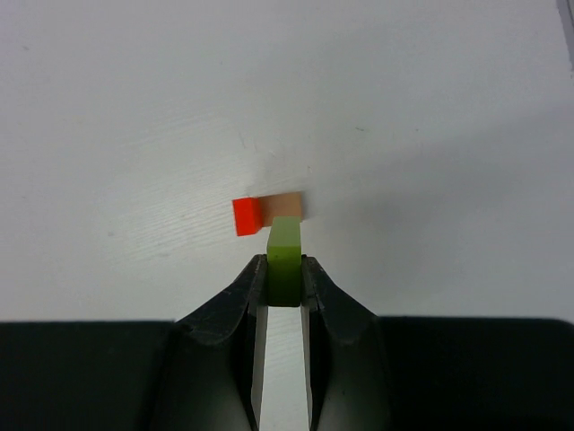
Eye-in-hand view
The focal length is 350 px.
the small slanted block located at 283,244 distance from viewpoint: 0.135 meters
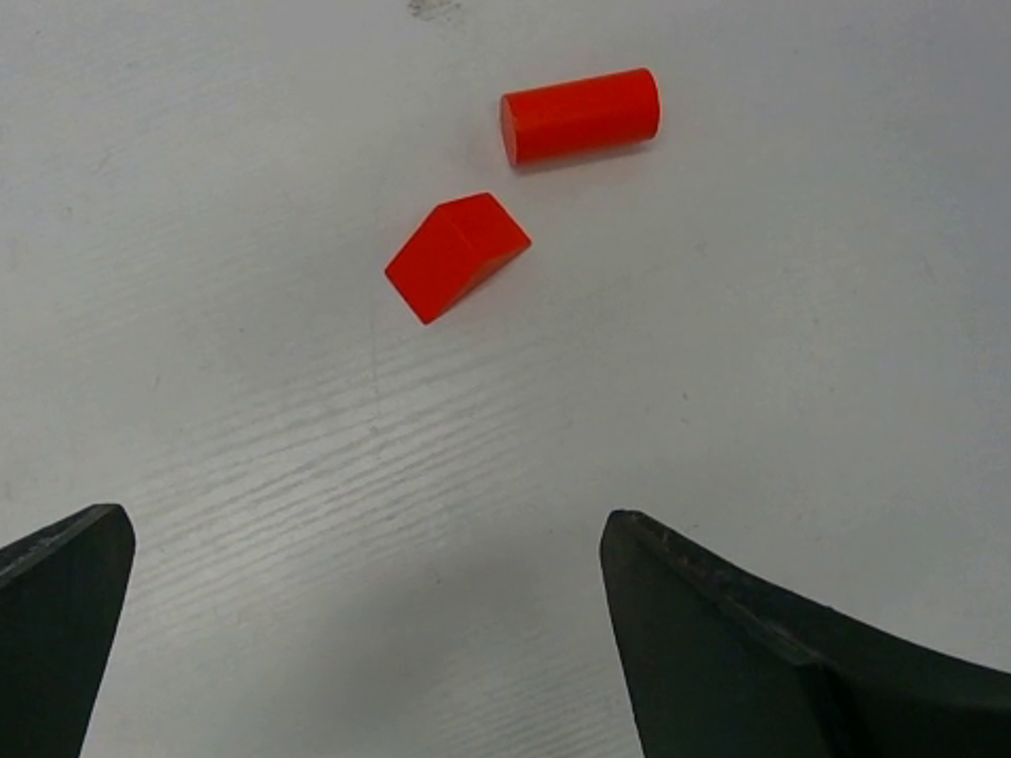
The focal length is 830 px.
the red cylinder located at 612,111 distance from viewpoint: 0.275 meters
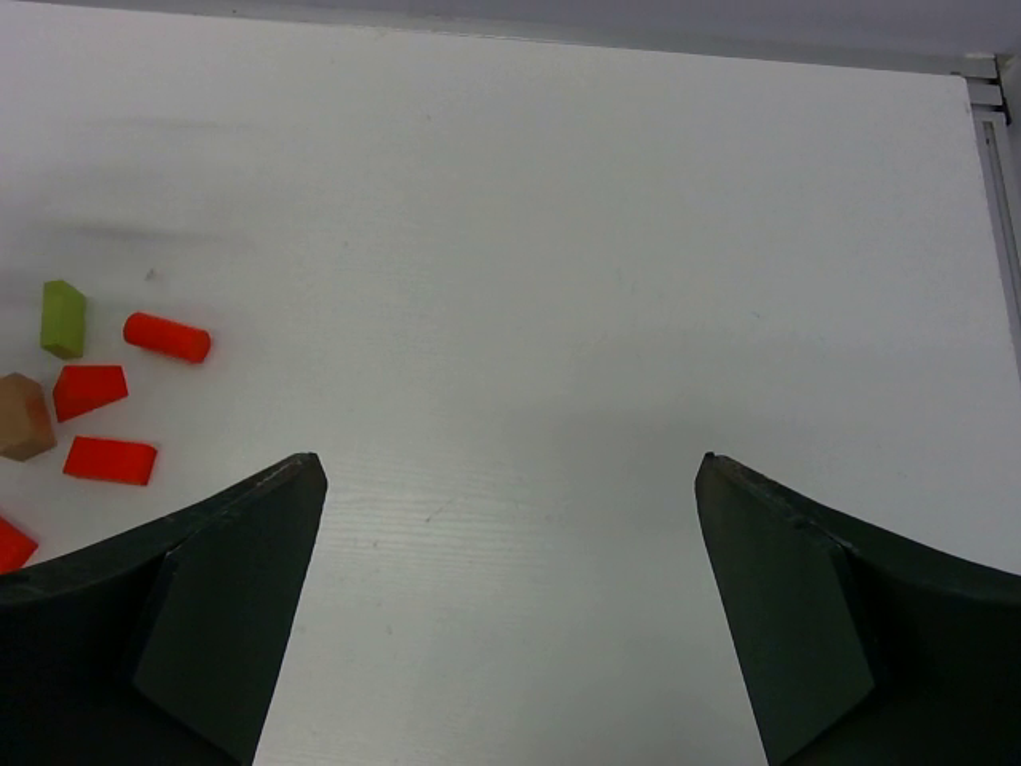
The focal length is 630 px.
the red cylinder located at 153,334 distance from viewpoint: 0.421 meters
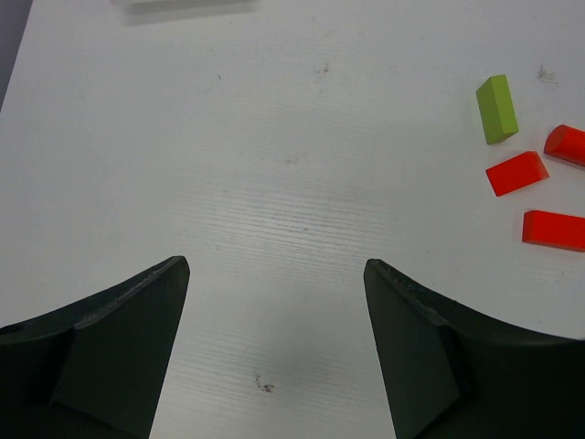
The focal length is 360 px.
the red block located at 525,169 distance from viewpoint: 0.284 meters
